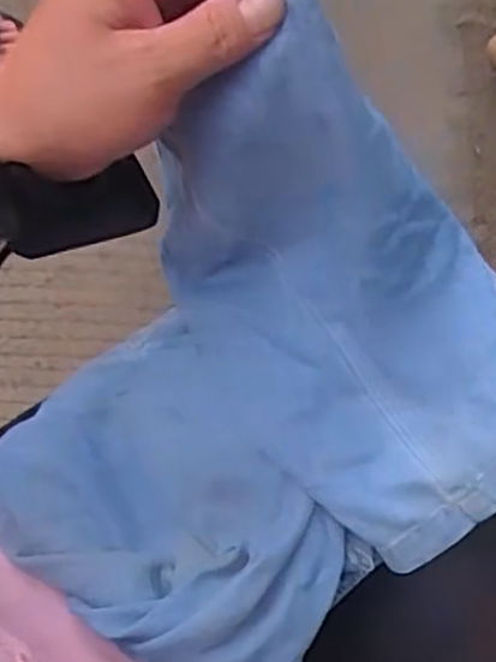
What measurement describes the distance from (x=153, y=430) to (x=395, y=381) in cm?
13.4

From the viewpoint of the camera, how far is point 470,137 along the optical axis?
1041 mm

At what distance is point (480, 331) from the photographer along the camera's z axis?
1.316 feet

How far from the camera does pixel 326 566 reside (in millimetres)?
398

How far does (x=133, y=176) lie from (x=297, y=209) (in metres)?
0.079

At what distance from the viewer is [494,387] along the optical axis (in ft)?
1.297

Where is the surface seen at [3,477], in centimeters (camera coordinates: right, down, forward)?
(-13.7, 8.4, 46.4)

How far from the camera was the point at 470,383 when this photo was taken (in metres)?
0.400

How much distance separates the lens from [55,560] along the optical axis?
41.7cm

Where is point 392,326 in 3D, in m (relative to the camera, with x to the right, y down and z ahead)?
(0.074, -0.002, 0.411)

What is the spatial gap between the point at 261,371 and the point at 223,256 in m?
0.061

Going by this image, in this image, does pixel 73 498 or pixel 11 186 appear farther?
pixel 73 498

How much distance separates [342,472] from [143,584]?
11.7cm

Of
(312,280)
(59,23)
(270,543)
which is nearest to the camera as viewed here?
(59,23)

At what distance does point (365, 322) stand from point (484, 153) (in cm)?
68.8

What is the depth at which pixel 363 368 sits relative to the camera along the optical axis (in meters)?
0.426

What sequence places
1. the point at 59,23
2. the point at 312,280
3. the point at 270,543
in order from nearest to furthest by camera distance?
the point at 59,23
the point at 270,543
the point at 312,280

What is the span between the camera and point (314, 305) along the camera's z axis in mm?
428

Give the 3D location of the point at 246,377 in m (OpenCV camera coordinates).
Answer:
(0.000, 0.025, 0.427)

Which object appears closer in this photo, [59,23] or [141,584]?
[59,23]

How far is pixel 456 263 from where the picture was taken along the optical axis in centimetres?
40.9

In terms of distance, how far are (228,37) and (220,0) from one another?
0.014 metres
